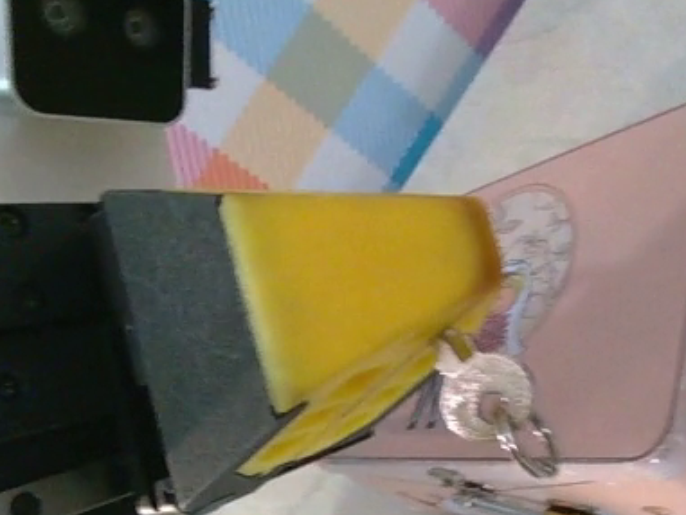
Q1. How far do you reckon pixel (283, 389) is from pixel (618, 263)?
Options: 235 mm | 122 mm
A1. 235 mm

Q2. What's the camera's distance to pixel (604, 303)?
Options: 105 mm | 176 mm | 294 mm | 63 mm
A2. 294 mm

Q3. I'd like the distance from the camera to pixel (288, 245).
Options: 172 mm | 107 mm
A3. 107 mm

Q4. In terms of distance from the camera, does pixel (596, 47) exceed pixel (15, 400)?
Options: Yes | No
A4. Yes

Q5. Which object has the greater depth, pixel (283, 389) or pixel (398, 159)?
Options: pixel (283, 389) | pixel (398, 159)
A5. pixel (398, 159)

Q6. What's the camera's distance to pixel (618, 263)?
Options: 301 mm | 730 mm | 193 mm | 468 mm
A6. 301 mm

